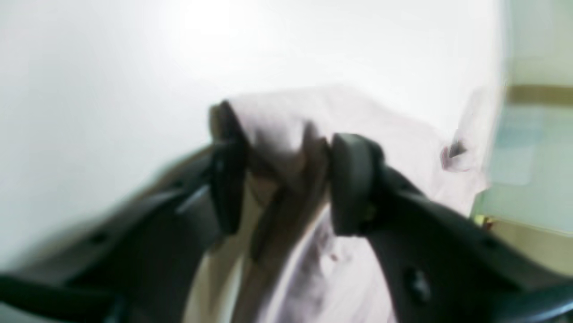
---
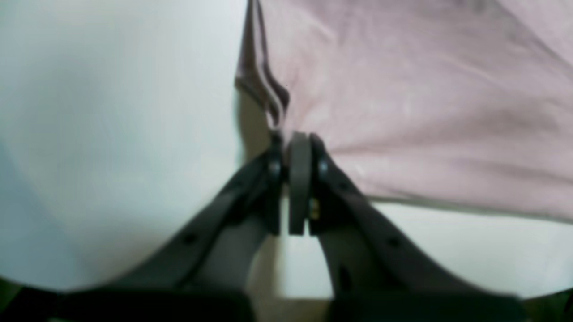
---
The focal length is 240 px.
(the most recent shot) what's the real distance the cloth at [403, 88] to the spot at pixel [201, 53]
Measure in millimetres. 113
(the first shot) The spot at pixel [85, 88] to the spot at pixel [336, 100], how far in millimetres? 137
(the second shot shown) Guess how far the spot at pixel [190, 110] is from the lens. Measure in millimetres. 122
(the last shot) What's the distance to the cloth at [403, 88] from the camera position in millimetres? 143
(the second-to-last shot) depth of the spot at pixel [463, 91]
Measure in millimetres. 394
